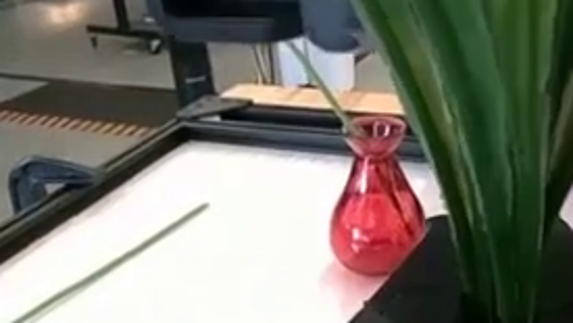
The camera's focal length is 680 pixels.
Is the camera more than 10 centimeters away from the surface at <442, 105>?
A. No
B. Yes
A
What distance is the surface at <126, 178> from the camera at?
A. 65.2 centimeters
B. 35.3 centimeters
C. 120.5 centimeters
A
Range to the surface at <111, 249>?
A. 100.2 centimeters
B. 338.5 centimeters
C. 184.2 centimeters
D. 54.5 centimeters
D
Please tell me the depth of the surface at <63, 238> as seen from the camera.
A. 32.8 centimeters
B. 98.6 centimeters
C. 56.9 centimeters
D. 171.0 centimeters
C
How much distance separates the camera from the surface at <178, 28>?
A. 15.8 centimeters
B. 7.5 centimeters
A
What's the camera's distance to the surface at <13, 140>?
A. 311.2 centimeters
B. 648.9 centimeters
A
